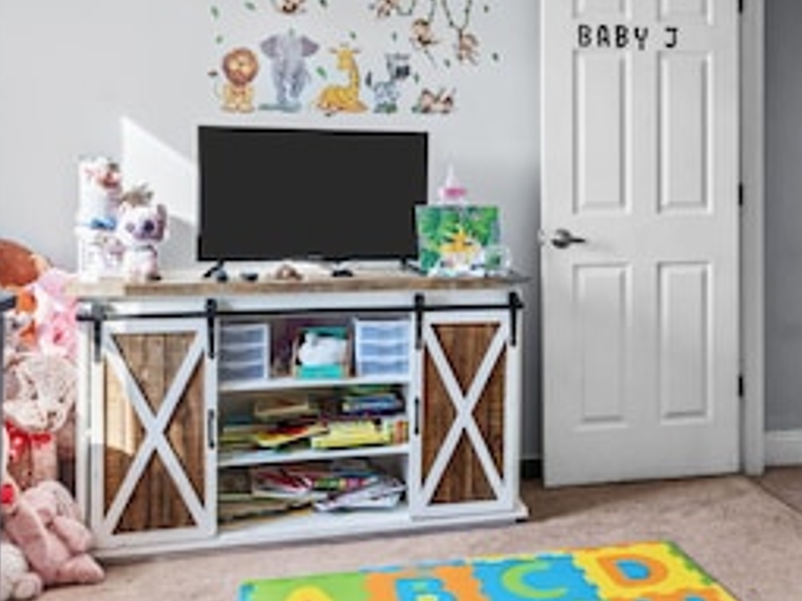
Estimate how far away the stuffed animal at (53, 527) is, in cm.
259.2
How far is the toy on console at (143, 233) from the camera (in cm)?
292.7
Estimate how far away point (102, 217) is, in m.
2.959
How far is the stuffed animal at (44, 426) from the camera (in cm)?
283.0
